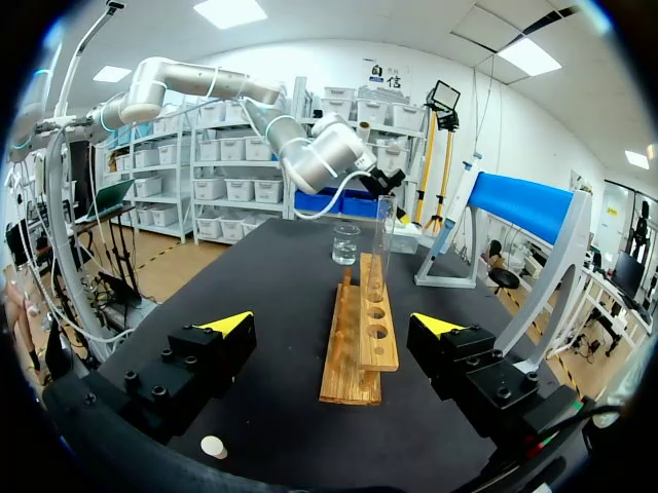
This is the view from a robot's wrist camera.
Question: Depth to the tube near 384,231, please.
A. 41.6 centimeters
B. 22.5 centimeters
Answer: B

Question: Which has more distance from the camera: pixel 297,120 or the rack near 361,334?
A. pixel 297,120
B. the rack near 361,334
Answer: A

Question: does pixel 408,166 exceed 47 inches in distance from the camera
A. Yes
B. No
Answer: A

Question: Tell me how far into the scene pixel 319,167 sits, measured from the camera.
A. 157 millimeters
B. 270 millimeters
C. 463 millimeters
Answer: C

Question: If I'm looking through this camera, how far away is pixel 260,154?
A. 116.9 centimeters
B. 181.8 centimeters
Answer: B

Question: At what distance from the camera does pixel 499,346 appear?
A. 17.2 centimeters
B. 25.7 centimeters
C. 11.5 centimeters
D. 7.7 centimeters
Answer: A

